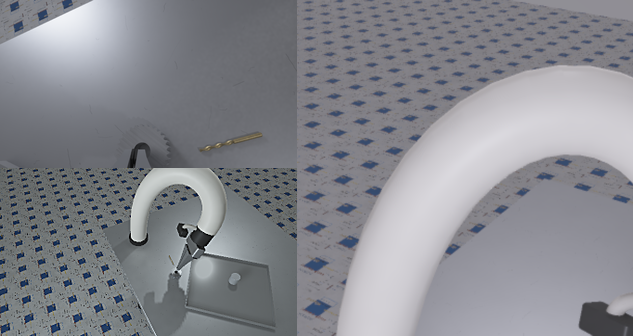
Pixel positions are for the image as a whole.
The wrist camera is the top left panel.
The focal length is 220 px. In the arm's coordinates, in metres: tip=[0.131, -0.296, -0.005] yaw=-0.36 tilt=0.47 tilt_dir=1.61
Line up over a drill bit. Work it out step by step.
Drill bit: pixel (233, 141)
Going straight down, the gripper lands at: (146, 154)
Error right in the image ≈ 0.075 m
Error up in the image ≈ 0.011 m
Image right, in the arm's axes = (cos(yaw), sin(yaw)) = (cos(-0.36), sin(-0.36)) = (0.936, -0.352)
Image up, in the arm's axes = (-sin(yaw), cos(yaw)) = (0.352, 0.936)
Move = error right × image right + error up × image up = 0.075 × (0.936, -0.352) + 0.011 × (0.352, 0.936) = (0.074, -0.016) m
New position = tip + move = (0.131, -0.296) + (0.074, -0.016) = (0.205, -0.312) m
Length of the move = √(0.074² + (-0.016)²) = 0.076 m
Lined up already (within 0.02 m)? 0.076 ≥ 0.02, so no
